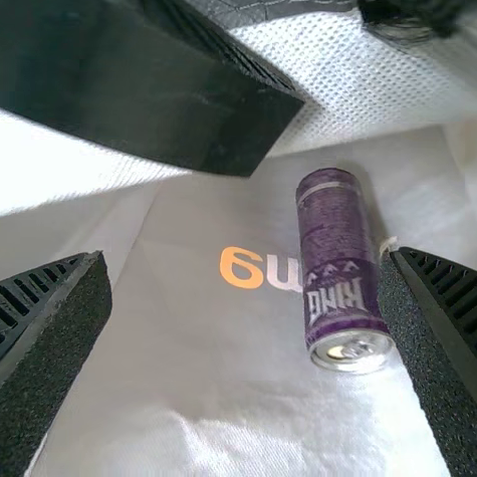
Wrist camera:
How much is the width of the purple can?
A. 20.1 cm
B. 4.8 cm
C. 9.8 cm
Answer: B
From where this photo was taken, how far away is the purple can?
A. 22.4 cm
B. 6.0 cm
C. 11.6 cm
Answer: A
